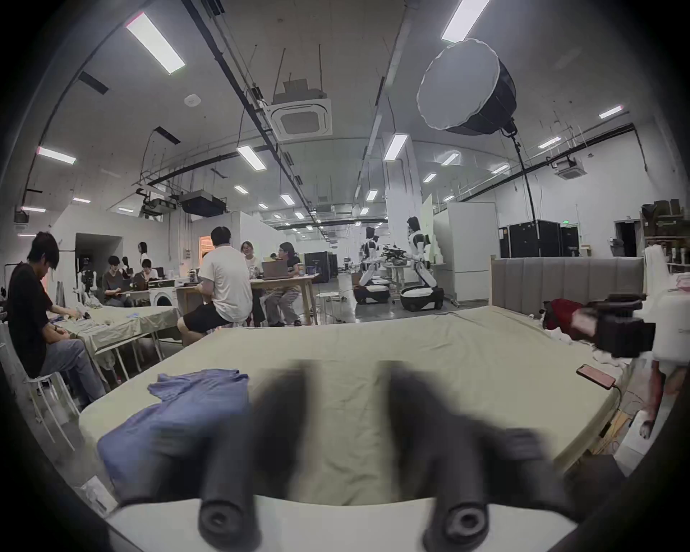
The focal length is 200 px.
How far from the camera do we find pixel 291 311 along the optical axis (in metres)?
2.793

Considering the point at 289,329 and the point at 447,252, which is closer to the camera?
the point at 289,329

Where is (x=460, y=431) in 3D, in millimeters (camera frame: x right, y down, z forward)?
(257, 345, 322)

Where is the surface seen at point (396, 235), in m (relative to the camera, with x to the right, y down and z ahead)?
(1.536, -1.259, 6.012)

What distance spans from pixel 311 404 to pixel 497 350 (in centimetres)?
72.4

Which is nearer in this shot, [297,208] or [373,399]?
[373,399]

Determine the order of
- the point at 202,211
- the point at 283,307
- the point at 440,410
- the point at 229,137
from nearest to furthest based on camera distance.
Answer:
the point at 440,410
the point at 283,307
the point at 229,137
the point at 202,211

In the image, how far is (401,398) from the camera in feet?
1.611

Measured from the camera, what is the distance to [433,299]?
3.025 meters

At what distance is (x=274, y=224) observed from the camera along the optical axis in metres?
8.398

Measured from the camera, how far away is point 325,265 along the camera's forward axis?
7827 millimetres

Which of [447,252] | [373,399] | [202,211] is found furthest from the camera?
[202,211]

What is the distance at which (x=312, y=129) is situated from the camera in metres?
2.940

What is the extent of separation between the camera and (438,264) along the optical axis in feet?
11.769

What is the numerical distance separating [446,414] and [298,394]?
1.381ft

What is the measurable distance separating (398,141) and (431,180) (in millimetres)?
4238

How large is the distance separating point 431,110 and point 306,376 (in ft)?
5.911

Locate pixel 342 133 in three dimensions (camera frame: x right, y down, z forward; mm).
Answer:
(-91, -4487, 5430)

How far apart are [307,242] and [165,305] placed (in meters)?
6.633

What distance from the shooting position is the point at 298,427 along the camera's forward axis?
39.9 cm

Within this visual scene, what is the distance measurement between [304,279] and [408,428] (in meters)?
1.783

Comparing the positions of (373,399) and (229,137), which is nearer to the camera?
(373,399)

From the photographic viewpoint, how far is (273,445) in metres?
0.330
